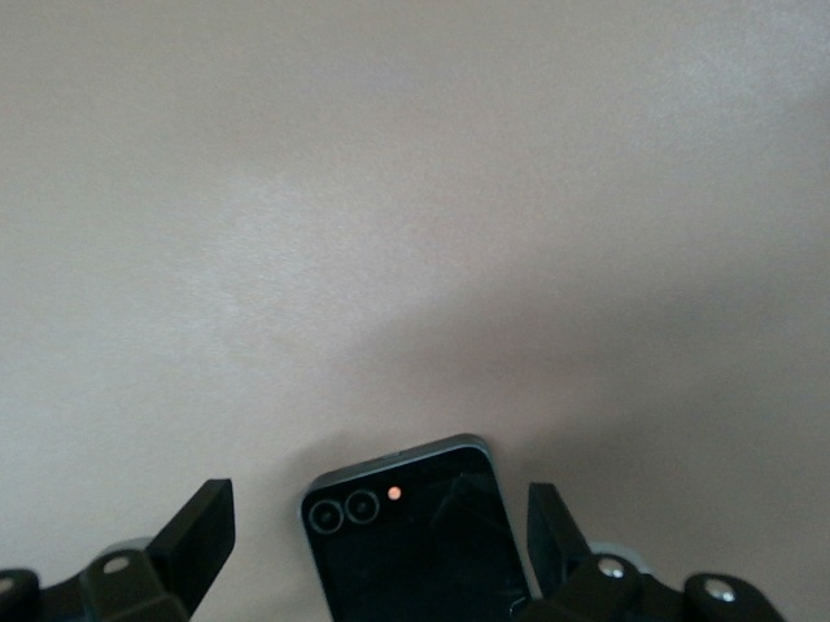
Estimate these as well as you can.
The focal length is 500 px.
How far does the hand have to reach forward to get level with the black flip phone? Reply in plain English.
Close to 1.6 cm.
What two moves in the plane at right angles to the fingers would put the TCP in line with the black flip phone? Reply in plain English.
It needs 0.7 cm to the right and 2.0 cm down.
